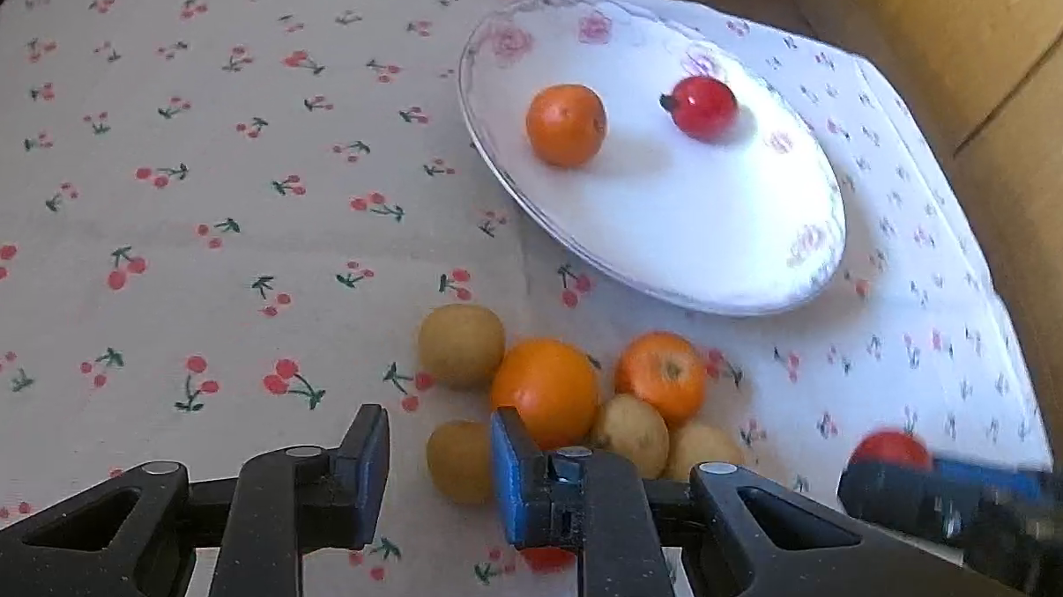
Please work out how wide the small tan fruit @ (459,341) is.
approx. 2.7 cm
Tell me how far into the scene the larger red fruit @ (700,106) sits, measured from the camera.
approx. 29.2 cm
